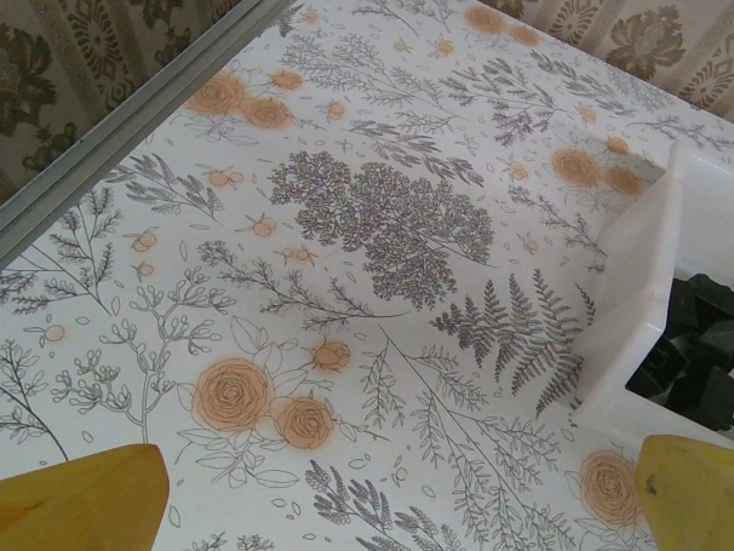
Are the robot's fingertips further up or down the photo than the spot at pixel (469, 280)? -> down
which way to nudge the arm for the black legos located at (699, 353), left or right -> right
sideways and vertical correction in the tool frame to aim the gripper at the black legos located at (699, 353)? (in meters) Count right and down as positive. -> 0.187, 0.088
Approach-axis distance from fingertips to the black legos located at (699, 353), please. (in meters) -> 0.174
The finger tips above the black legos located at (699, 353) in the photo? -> no
